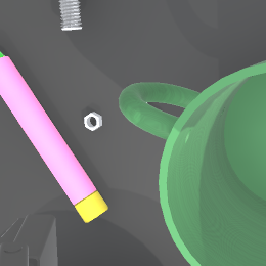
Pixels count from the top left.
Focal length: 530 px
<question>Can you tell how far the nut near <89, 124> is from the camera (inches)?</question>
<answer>~12.7 in.</answer>
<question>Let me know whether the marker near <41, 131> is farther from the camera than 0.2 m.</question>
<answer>Yes.</answer>
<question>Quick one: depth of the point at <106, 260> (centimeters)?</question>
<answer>~33.9 cm.</answer>
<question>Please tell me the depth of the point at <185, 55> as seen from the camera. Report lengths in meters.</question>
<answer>~0.298 m.</answer>
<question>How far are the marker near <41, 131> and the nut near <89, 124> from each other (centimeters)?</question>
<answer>~2.9 cm.</answer>
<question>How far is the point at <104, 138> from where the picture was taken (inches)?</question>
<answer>~12.8 in.</answer>
